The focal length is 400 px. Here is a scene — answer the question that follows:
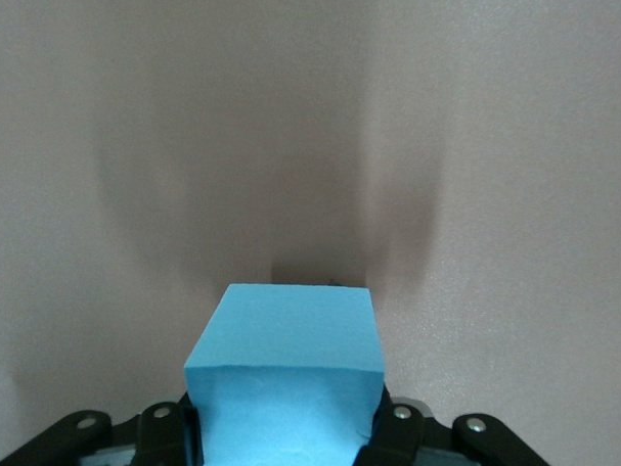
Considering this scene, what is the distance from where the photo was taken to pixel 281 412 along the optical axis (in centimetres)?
12.0

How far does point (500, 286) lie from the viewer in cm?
16.4

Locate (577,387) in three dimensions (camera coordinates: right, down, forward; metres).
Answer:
(0.117, 0.068, 0.168)

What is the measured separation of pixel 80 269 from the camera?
19.2 cm

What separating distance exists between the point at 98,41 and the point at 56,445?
0.15m

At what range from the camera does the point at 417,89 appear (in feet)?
0.50

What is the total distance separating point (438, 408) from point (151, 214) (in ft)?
0.52

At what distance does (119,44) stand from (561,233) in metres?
0.20

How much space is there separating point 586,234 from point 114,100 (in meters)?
0.20

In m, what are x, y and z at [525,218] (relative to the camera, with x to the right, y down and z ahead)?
(0.086, -0.006, 0.156)

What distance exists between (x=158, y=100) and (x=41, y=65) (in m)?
0.05

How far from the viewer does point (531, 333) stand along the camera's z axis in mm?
166

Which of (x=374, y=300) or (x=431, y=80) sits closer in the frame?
(x=431, y=80)

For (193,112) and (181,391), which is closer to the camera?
(193,112)

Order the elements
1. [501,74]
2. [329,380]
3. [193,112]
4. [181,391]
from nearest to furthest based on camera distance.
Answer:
[329,380]
[501,74]
[193,112]
[181,391]

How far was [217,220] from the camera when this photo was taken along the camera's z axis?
176mm

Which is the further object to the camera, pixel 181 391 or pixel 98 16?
pixel 181 391

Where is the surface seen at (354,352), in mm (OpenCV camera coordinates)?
(14, 37, 122)

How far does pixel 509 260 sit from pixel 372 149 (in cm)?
7.2

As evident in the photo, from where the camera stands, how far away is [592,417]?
170 millimetres

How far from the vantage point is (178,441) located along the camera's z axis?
0.315 ft

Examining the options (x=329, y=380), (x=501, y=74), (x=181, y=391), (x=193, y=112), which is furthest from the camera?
(x=181, y=391)

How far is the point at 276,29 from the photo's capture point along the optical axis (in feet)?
0.51
